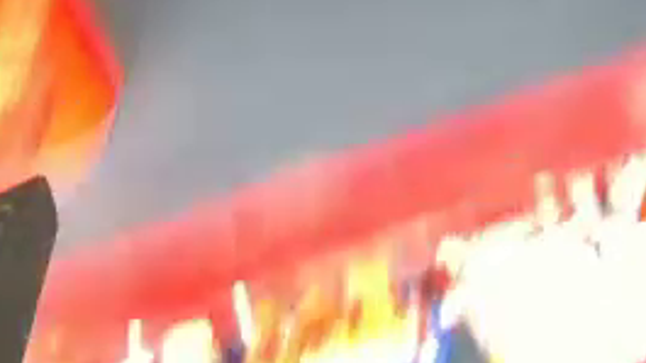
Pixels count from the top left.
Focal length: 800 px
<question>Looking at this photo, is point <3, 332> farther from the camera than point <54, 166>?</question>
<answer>no</answer>
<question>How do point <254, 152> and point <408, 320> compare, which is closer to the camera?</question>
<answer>point <254, 152></answer>
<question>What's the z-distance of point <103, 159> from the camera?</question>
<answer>about 28.5 cm</answer>
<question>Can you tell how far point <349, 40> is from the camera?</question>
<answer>about 30.6 cm</answer>
